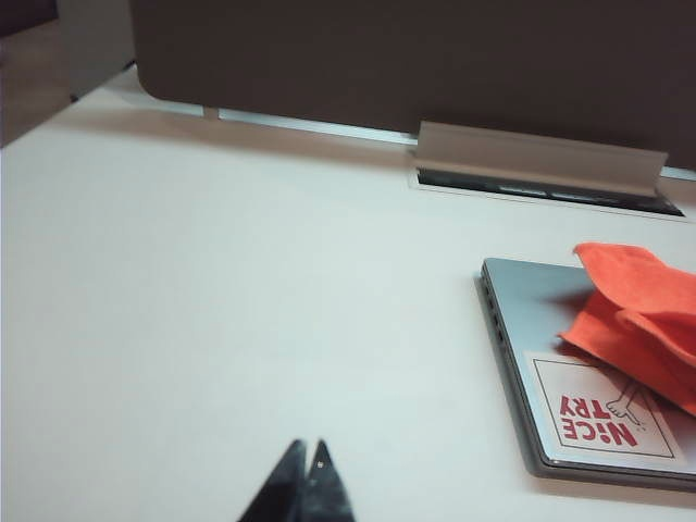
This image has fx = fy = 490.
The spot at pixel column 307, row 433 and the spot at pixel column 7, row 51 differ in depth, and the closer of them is the spot at pixel column 307, row 433.
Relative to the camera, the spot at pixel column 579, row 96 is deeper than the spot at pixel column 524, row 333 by 31 cm.
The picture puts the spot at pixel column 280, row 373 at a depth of 37 cm.
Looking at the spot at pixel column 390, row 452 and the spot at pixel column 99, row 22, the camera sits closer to the spot at pixel column 390, row 452.
